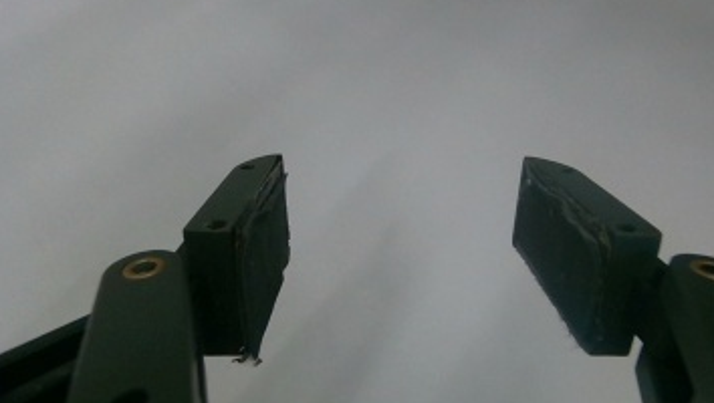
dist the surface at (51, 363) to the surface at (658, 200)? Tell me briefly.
My estimate is 0.221 m.

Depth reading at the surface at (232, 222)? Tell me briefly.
Close to 0.076 m.

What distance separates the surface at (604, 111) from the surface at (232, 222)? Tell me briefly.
Close to 0.200 m.

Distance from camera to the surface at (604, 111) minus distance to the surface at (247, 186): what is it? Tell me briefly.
About 0.119 m further away.

